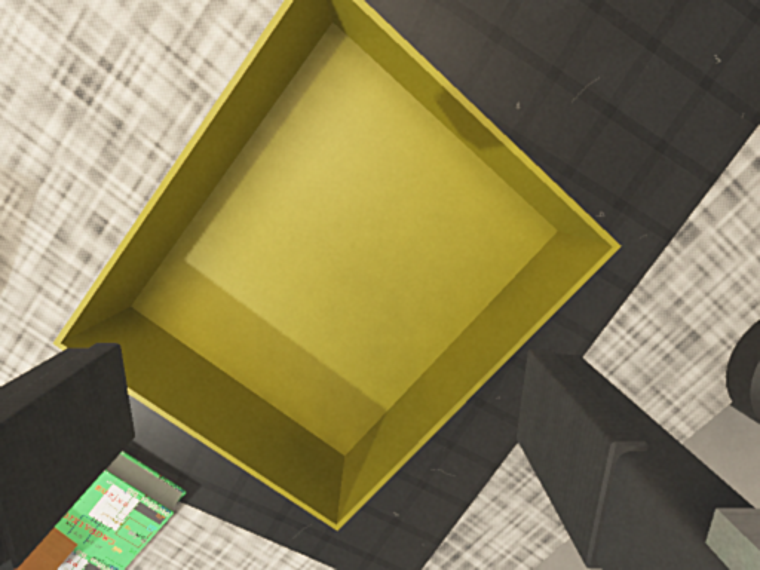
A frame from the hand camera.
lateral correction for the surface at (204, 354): Left.
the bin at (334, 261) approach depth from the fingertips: 15 cm.
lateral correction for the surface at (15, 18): Left.
